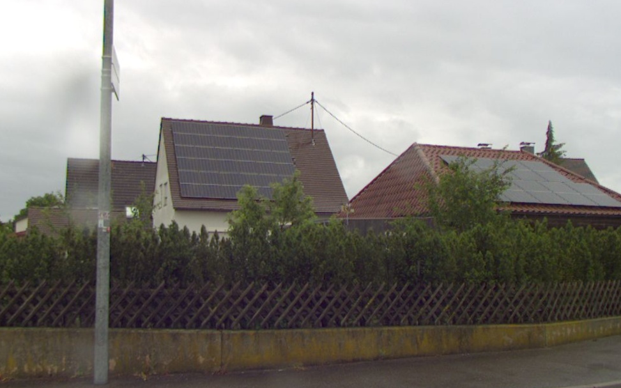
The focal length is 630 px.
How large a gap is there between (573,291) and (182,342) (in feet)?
20.7

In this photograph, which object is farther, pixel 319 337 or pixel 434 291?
pixel 434 291

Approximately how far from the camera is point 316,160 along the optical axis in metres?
34.9

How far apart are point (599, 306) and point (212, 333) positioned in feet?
21.8

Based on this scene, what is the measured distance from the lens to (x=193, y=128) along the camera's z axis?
33257 mm

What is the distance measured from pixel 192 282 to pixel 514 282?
4.78 m

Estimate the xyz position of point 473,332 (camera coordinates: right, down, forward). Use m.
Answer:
(2.25, 1.86, 9.12)

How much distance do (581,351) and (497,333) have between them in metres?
1.14

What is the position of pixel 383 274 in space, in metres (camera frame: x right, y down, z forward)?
(1.01, 1.09, 9.04)

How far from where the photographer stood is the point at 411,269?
29.5ft

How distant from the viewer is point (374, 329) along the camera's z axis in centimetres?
846

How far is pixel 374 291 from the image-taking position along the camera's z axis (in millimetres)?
8614

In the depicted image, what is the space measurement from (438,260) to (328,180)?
2499 cm

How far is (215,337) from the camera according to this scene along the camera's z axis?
24.8ft

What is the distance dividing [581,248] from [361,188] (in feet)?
44.9

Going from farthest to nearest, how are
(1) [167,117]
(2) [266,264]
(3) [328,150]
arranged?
1. (3) [328,150]
2. (1) [167,117]
3. (2) [266,264]

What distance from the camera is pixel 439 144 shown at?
23.2 m

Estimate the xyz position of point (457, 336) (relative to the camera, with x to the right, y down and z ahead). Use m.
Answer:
(2.02, 1.91, 9.00)

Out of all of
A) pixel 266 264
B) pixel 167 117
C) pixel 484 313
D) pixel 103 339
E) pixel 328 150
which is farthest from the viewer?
pixel 328 150

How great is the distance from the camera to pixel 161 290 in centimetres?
763

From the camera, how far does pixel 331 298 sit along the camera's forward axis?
27.2 ft

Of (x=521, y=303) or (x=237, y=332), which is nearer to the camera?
(x=237, y=332)

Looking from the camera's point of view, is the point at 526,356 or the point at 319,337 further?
the point at 526,356
